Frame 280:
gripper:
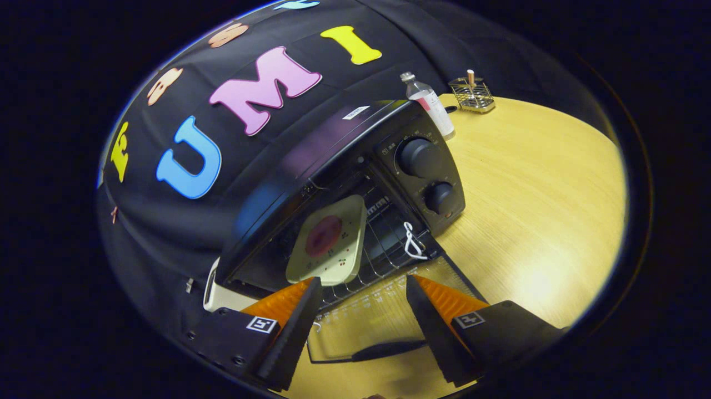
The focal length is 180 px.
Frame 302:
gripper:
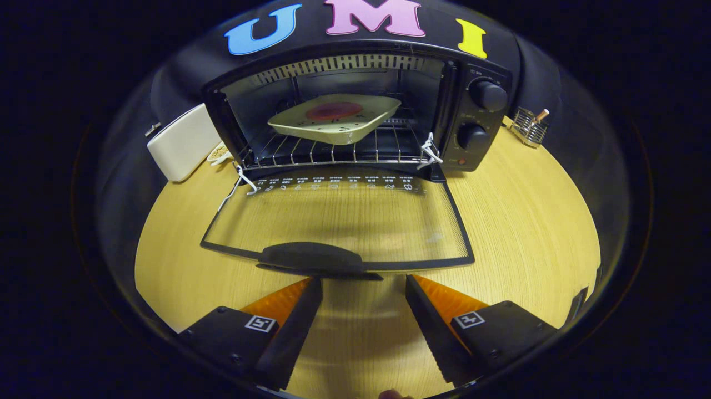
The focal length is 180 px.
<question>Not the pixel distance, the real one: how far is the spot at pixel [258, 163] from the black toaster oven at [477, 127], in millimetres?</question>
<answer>As the crow flies, the spot at pixel [258, 163] to the black toaster oven at [477, 127] is 277 millimeters.</answer>
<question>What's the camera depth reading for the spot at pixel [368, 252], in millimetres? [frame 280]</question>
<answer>The spot at pixel [368, 252] lies at roughly 236 millimeters from the camera.</answer>
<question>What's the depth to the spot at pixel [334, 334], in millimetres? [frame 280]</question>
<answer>The camera sees the spot at pixel [334, 334] at a depth of 217 millimeters.</answer>
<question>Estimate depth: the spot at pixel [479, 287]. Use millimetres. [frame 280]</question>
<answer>Looking through the camera, the spot at pixel [479, 287] is about 159 millimeters away.</answer>
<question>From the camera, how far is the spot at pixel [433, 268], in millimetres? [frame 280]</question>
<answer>In camera coordinates, the spot at pixel [433, 268] has a depth of 213 millimeters.</answer>
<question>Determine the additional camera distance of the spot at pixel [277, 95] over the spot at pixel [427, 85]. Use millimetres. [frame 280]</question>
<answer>The depth offset of the spot at pixel [277, 95] relative to the spot at pixel [427, 85] is 195 millimeters.</answer>
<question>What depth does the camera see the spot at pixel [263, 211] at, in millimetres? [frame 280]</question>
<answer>From where the picture was taken, the spot at pixel [263, 211] is about 155 millimeters away.</answer>
